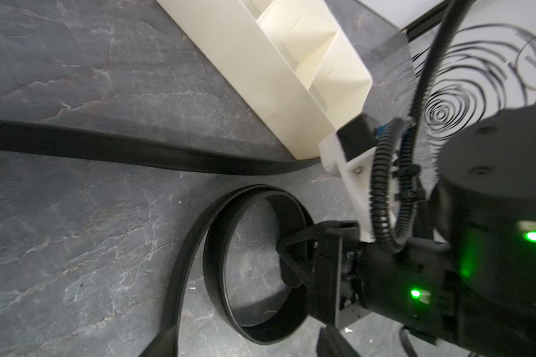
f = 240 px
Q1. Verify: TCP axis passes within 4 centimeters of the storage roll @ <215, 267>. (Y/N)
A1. N

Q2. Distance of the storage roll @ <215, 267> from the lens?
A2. The depth is 20.1 centimeters.

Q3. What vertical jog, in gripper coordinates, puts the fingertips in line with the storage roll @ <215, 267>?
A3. It's 5.2 centimeters down in the gripper's frame.

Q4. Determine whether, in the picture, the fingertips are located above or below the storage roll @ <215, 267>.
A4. The fingertips appear below the storage roll @ <215, 267> in the picture.

